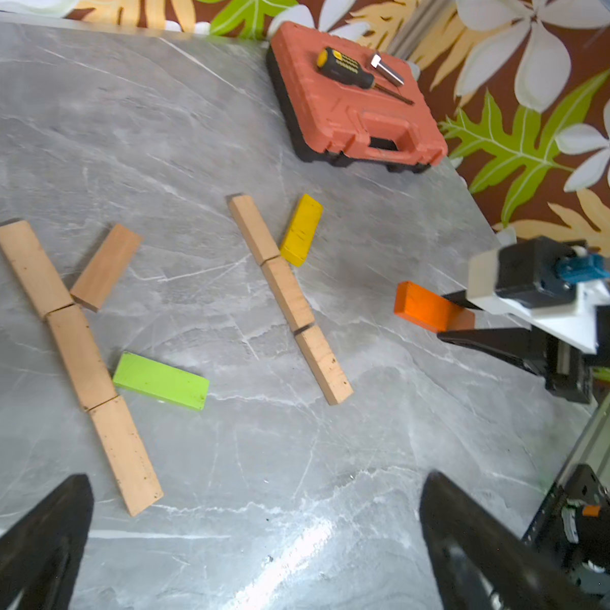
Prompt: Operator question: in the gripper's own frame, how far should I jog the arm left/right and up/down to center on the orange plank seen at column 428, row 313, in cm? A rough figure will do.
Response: Right by 16 cm; down by 6 cm

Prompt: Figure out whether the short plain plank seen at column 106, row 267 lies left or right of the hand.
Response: Left

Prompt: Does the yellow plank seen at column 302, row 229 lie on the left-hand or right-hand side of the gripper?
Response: Right

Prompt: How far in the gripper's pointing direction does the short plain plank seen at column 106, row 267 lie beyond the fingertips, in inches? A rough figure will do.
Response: ~8 in

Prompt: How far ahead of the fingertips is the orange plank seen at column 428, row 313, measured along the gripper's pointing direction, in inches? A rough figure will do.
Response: ~8 in

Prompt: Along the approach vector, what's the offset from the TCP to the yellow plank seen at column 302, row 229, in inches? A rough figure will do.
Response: ~13 in

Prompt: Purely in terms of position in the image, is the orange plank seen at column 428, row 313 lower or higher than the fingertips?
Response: Higher

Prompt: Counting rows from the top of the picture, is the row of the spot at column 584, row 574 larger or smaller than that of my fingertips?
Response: Larger

